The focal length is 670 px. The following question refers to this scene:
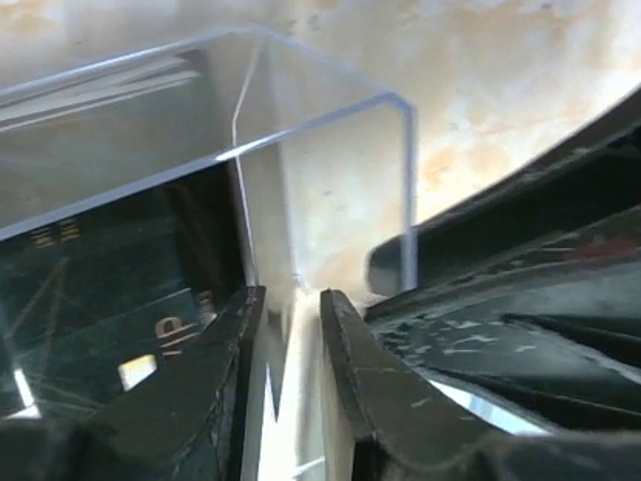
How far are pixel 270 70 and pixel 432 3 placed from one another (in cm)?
5.4

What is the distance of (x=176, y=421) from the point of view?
7.7 cm

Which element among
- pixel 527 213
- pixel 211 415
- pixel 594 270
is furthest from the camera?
pixel 527 213

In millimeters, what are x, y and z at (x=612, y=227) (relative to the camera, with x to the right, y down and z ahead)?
(52, -2, 122)

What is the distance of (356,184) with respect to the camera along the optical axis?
0.215 meters

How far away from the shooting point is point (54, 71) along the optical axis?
0.150m

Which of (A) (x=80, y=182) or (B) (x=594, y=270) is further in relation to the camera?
(A) (x=80, y=182)

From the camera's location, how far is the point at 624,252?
11.3cm

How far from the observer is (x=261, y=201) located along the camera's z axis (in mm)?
203

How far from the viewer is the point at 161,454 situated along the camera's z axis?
64mm

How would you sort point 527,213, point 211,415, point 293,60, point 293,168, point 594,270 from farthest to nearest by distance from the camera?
point 293,168
point 293,60
point 527,213
point 594,270
point 211,415

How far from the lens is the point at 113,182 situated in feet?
0.576

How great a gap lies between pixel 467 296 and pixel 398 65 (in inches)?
3.61

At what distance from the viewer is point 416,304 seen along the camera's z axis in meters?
0.140

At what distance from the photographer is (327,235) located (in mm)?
219

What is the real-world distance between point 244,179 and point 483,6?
0.296ft

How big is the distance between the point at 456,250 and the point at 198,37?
0.083 metres

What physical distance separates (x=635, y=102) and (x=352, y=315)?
0.077 metres

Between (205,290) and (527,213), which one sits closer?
(527,213)

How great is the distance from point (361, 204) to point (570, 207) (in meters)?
0.081

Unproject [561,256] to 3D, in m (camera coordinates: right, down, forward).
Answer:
(0.044, 0.003, 0.124)

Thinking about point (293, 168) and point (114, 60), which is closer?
point (114, 60)

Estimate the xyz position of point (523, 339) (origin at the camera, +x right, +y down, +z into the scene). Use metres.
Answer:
(0.040, 0.020, 0.134)
